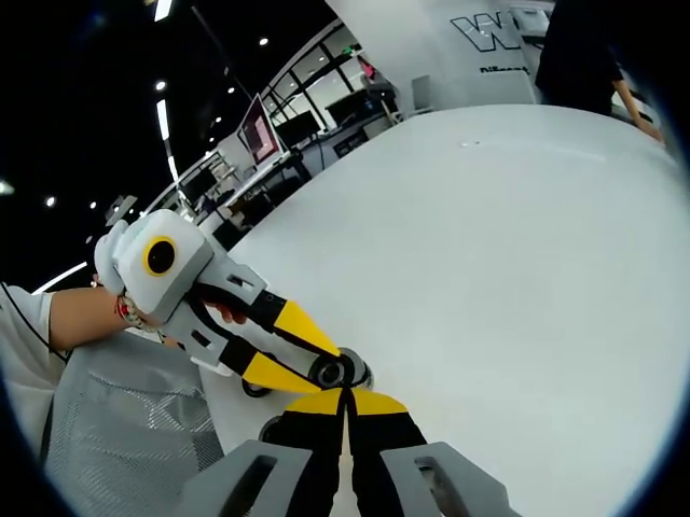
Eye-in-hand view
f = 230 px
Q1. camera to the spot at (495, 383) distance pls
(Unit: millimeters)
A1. 98 millimeters.

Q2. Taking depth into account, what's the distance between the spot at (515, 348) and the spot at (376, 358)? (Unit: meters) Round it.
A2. 0.09 meters.

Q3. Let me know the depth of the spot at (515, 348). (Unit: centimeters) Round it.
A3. 10 centimeters.

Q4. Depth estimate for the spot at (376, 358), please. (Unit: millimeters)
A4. 152 millimeters.

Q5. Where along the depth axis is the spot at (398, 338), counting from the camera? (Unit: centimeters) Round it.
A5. 15 centimeters.

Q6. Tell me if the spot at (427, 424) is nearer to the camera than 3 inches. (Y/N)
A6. N.

